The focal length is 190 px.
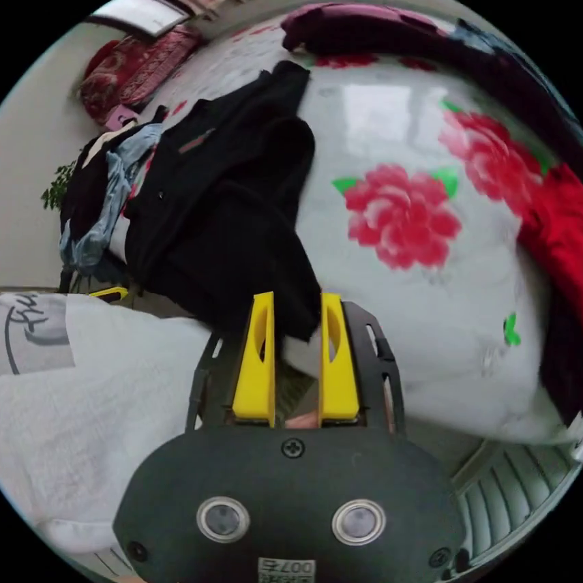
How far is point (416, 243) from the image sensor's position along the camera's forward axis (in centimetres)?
20.8

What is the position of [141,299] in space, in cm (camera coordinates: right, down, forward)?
(-187.9, 7.4, 195.7)

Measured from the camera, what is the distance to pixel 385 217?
0.737 ft

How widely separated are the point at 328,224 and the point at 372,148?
150mm

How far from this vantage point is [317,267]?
0.253 m

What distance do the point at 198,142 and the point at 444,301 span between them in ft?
1.986

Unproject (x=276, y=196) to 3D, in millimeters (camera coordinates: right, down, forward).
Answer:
(-22, -143, 270)

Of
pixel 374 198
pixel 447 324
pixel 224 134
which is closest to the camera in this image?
pixel 447 324

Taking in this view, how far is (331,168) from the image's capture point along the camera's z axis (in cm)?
25.6

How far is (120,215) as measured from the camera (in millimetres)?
566

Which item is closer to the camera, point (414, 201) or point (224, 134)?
point (414, 201)

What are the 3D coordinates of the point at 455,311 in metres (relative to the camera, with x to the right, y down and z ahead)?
(0.201, 0.022, 0.183)

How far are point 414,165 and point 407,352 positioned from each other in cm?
25.9

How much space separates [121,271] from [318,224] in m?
1.158

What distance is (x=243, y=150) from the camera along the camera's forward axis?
303 millimetres

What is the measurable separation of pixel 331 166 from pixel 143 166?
2.602ft

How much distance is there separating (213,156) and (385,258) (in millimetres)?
397

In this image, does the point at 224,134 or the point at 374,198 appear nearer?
the point at 374,198

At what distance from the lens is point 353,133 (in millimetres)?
246

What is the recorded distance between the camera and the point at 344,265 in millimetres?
241

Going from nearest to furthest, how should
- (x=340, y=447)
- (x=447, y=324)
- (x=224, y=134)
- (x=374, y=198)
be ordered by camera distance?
(x=340, y=447)
(x=447, y=324)
(x=374, y=198)
(x=224, y=134)

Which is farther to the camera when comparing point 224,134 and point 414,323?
point 224,134

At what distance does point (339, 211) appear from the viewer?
9.76 inches
